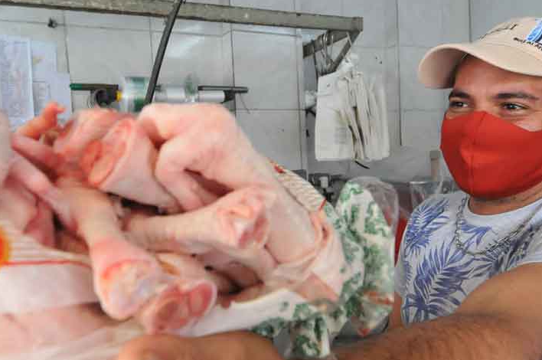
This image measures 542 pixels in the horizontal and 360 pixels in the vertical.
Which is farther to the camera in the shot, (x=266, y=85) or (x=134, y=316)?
(x=266, y=85)

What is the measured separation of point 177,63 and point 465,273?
1.44 m

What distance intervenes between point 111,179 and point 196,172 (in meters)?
0.07

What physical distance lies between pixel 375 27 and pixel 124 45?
139 centimetres

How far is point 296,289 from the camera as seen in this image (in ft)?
1.28

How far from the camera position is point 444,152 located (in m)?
1.18

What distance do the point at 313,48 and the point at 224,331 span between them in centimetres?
182

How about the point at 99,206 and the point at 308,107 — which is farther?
the point at 308,107

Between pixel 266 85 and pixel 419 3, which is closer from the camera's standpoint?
pixel 266 85

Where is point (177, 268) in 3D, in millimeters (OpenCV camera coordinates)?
(-75, 71, 352)

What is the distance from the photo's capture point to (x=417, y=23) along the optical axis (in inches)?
100

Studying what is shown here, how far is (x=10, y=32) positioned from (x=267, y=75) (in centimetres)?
106

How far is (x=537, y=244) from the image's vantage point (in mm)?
868

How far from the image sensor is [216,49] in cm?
204

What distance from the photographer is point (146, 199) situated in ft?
1.23

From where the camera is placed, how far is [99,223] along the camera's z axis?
341 mm

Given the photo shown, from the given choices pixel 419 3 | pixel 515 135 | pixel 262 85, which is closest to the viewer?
pixel 515 135

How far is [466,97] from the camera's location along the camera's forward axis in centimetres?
115

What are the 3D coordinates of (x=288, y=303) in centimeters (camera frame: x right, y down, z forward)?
(1, 11, 39)

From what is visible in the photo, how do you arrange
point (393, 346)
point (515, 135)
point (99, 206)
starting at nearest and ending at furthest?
point (99, 206) < point (393, 346) < point (515, 135)

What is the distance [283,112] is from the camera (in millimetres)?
2135

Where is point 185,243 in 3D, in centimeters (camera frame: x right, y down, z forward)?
(-7, 5, 36)

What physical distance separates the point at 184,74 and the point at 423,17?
1.43 meters
